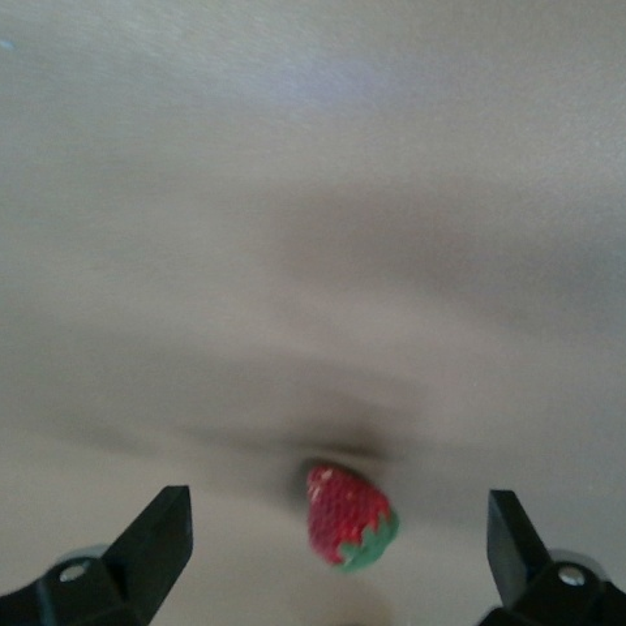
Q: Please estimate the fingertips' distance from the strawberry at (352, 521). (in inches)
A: The distance from the fingertips to the strawberry at (352, 521) is 0.4 in.
